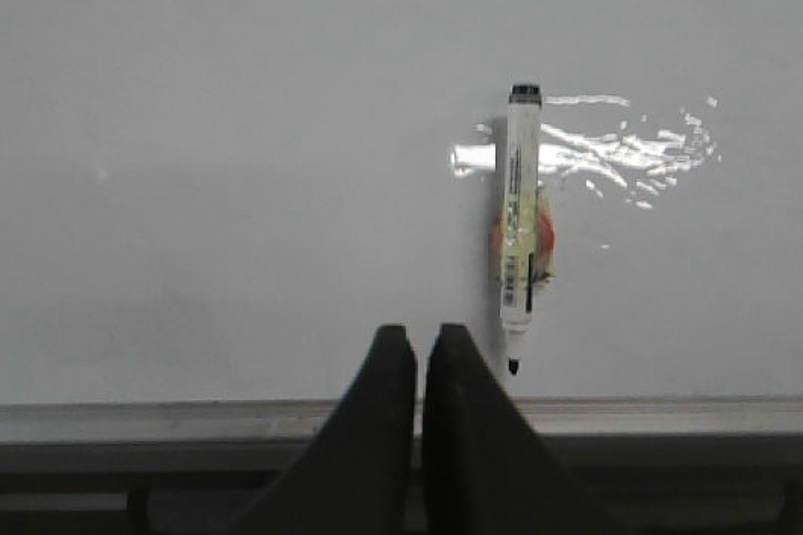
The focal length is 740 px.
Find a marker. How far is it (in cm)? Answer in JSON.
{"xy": [518, 215], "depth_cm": 34.1}
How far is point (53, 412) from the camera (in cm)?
35.7
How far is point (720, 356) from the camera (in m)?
0.369
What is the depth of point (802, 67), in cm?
37.3
